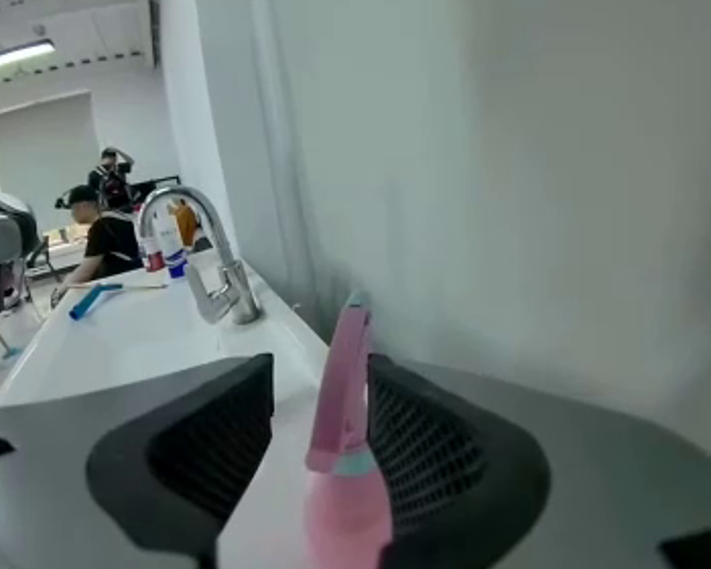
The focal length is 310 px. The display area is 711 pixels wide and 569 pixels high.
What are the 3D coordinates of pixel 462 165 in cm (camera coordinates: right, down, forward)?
(13.1, -13.6, 34.0)

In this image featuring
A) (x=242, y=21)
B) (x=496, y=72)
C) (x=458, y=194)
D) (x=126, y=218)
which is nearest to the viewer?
(x=496, y=72)

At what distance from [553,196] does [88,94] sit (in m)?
4.963

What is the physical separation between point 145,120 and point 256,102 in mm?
3947

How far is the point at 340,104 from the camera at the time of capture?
1.566 ft

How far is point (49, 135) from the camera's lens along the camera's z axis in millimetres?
2547

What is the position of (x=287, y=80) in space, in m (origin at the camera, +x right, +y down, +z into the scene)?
(-0.154, -0.471, 0.593)

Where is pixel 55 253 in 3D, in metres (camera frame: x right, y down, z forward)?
(-3.970, -0.165, 3.015)

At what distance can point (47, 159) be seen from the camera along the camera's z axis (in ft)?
8.699

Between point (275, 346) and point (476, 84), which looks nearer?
point (476, 84)

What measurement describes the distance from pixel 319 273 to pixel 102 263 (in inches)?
57.82

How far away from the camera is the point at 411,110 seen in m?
0.361

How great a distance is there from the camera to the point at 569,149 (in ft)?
0.766

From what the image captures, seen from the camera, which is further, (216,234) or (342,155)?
(342,155)

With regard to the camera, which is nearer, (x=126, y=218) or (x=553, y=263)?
(x=553, y=263)

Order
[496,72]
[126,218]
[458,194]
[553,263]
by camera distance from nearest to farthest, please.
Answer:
[496,72]
[553,263]
[458,194]
[126,218]

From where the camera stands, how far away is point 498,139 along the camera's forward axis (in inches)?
11.26

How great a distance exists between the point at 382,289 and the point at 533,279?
308 millimetres

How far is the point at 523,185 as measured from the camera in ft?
0.951

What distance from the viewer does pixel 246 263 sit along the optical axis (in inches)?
30.28

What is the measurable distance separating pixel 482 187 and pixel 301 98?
461 millimetres

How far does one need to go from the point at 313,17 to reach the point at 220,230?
0.438 metres

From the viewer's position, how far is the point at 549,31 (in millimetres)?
189
